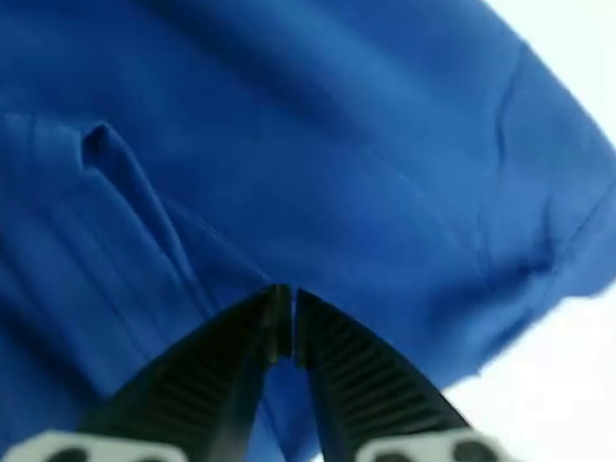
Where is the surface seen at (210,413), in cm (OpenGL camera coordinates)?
(-1.7, -3.2, -8.7)

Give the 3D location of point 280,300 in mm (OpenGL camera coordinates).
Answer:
(-7, -18, -128)

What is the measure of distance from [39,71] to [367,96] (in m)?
0.09

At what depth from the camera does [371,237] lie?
0.14 m

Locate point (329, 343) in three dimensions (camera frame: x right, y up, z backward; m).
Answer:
(0.005, -0.024, -0.108)

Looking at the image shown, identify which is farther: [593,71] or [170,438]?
[593,71]

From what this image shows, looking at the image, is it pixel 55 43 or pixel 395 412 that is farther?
pixel 55 43

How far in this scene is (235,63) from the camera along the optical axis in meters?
0.14

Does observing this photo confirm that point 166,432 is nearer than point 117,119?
Yes

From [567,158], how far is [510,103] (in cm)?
2.4

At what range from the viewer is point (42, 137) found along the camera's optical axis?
0.419ft

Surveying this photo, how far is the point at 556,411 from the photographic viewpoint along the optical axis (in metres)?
0.16

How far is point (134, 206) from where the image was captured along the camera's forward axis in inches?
5.24

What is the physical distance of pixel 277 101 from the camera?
0.14 metres

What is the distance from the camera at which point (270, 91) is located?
0.14 m

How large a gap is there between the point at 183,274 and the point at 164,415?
0.178 ft

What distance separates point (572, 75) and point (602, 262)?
5.7cm

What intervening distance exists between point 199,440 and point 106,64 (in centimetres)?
10.0

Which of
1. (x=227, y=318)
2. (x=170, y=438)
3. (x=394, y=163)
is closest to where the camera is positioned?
(x=170, y=438)

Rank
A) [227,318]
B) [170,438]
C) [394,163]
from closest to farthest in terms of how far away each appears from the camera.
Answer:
[170,438] < [227,318] < [394,163]

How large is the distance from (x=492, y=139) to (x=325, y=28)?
0.06 metres

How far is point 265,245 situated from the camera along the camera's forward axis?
138 millimetres

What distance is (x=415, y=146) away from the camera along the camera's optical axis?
142mm
